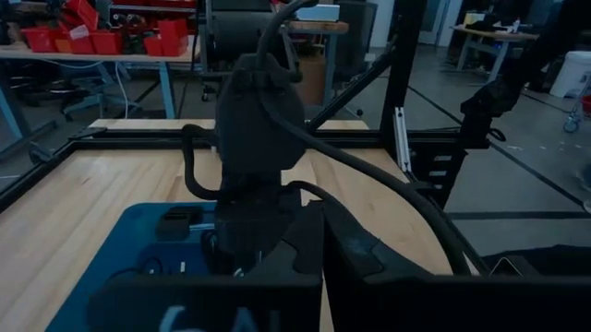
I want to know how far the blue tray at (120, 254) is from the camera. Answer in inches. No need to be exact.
14 inches.
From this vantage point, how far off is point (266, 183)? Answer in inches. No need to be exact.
10 inches.
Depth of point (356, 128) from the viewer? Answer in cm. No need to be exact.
85 centimetres.
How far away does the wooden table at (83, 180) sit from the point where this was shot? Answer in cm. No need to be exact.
57 centimetres.
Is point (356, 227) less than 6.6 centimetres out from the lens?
No.
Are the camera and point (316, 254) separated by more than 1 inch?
Yes.
